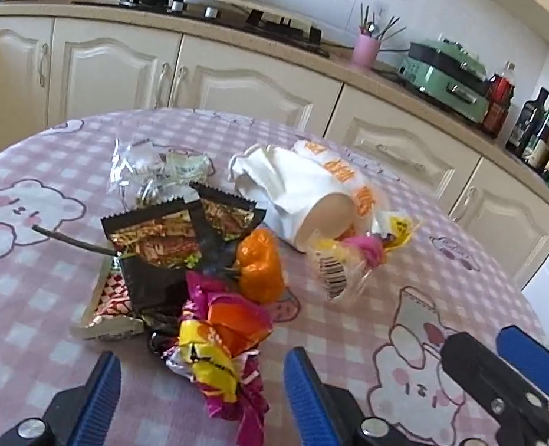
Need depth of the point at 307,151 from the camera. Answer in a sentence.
It's roughly 12.5 in from the lens.
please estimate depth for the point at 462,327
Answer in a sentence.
It's roughly 10.2 in from the lens.
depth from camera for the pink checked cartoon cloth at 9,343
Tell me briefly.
4.8 in.
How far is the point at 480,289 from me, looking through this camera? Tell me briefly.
12.7 in or so.
